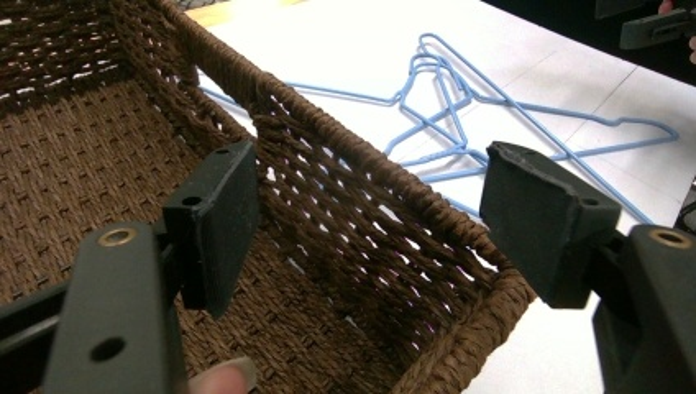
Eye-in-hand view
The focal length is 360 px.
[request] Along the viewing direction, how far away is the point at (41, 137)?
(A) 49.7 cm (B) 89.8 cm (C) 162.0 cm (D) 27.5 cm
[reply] (D) 27.5 cm
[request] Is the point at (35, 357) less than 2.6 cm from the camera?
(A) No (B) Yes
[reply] (A) No
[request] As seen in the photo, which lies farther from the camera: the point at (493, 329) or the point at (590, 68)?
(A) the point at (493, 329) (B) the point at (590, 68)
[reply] (B) the point at (590, 68)
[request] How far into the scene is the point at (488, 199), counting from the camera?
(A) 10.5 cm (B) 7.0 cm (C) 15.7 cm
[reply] (A) 10.5 cm
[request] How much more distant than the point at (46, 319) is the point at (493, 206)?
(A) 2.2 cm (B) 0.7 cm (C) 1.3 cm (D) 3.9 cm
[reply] (D) 3.9 cm
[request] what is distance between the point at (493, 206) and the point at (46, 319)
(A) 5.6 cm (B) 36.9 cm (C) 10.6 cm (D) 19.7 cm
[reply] (C) 10.6 cm
